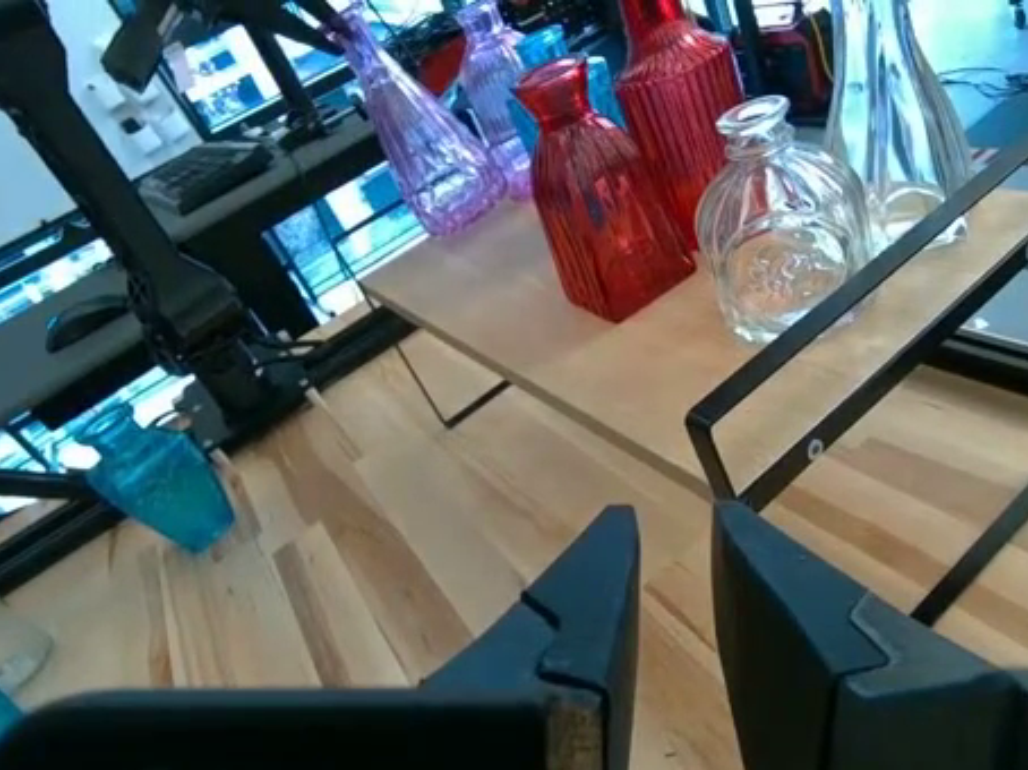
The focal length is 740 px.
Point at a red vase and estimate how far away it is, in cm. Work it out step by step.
Pixel: (621, 250)
Opposite edges: (528, 72), (644, 305)
Size in the image = sqrt((644 - 528)^2 + (305 - 72)^2) = 260 px
True size ≈ 11.4 cm
Distance = focal length * true size / size in the image = 740 * 11.4 / 260 = 32.4 cm
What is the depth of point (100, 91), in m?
2.619
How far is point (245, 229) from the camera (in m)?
1.064
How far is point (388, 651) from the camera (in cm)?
44.4
